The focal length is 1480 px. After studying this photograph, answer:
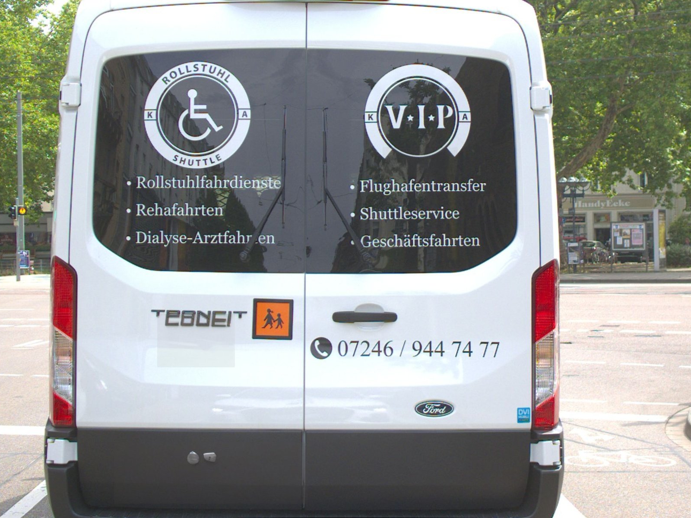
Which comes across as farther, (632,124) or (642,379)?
(632,124)

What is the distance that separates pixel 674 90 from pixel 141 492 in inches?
2024

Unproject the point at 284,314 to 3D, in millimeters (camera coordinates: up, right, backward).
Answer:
(-198, -217, -5301)

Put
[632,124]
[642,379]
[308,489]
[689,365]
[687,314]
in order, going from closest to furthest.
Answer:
[308,489], [642,379], [689,365], [687,314], [632,124]

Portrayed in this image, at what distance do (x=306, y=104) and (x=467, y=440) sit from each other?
133 centimetres

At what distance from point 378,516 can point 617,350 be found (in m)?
15.2

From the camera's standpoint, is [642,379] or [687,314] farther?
[687,314]

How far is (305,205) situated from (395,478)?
1012mm

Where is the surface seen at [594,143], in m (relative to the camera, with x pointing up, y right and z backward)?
(5.23, 11.36, -67.40)

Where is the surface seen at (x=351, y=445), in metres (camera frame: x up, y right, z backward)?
(-0.66, 0.02, -5.25)

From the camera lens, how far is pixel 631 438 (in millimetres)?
11723

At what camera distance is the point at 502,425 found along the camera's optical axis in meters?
5.31

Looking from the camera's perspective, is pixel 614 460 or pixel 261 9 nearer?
pixel 261 9

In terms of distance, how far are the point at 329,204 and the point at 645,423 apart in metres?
8.21

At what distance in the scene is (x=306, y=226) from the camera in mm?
5308

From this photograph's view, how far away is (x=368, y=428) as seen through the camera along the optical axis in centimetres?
523

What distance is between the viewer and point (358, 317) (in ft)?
17.3

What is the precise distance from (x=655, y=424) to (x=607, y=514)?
451 cm

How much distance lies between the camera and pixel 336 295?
5.27 meters

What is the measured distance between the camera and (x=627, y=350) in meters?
20.0

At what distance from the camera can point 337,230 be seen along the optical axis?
17.4 feet

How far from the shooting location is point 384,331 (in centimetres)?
527

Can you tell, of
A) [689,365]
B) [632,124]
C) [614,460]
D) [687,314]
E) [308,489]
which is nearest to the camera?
[308,489]
